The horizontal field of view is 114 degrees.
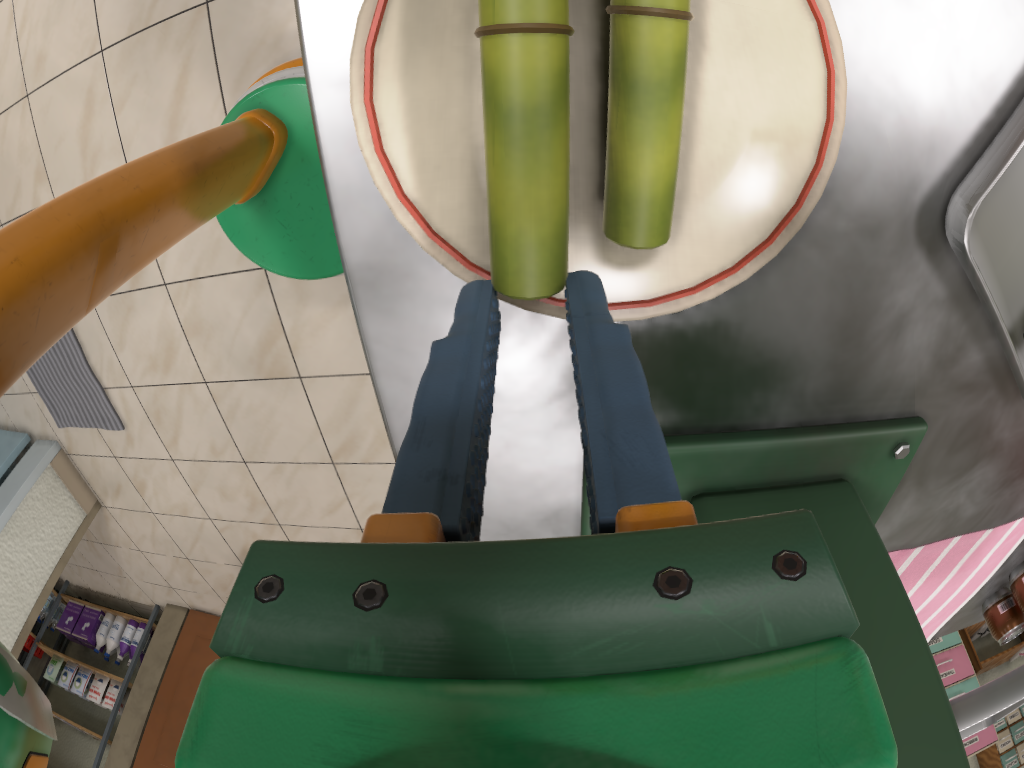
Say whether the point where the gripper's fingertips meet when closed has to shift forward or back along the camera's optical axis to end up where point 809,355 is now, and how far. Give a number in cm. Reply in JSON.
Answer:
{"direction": "forward", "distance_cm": 5.2}

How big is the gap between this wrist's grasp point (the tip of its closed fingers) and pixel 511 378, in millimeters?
71

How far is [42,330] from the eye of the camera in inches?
12.19

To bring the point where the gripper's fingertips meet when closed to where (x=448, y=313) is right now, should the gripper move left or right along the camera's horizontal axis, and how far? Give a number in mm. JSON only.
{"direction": "left", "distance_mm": 33}

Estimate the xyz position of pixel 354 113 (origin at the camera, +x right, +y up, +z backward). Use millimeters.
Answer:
(-51, 88, -146)

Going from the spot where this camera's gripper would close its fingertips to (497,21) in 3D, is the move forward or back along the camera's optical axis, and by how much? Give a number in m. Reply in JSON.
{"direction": "back", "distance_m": 0.060}

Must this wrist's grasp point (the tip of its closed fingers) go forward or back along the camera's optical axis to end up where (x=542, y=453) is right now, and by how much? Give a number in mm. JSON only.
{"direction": "forward", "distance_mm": 93}

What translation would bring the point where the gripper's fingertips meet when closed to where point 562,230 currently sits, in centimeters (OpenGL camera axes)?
(0.8, 1.6, 2.4)

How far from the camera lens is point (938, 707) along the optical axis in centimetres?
13.2

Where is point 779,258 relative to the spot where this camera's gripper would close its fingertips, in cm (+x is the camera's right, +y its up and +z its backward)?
(10.5, 2.5, -2.5)

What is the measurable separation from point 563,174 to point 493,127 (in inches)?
0.91

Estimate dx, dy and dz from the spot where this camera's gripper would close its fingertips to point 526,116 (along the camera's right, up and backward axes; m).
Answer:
(-0.003, 0.040, 0.047)

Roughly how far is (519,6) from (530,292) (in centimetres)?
8.0

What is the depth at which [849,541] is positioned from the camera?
0.212 metres

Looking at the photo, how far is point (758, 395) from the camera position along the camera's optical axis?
0.233 meters

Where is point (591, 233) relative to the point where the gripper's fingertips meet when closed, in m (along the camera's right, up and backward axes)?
(0.023, 0.028, -0.017)

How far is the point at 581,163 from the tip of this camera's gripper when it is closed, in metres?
0.054

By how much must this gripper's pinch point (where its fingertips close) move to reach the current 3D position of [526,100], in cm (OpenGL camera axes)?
(-0.3, 4.4, 5.0)

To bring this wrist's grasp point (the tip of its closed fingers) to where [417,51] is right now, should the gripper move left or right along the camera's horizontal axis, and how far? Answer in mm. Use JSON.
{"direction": "left", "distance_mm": 37}

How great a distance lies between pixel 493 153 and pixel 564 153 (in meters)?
0.019
